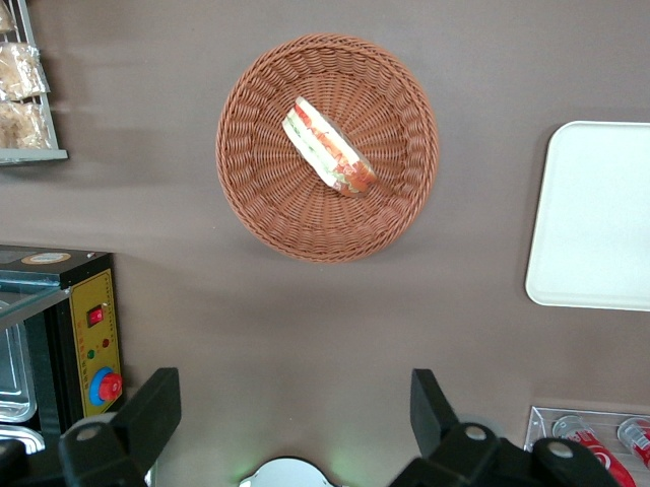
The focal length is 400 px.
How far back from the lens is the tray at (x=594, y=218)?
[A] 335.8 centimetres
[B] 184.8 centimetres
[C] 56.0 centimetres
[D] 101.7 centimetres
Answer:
C
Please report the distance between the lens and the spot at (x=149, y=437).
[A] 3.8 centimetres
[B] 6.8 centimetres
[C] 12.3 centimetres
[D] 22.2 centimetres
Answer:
C
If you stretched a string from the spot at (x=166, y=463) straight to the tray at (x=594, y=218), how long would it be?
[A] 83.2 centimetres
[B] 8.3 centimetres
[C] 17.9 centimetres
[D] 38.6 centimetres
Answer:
A
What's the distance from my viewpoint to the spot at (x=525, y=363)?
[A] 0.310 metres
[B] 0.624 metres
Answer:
B
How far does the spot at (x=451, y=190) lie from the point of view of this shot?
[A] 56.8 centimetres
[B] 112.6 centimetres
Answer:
A
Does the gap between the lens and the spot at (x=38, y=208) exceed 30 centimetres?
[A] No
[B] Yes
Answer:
B
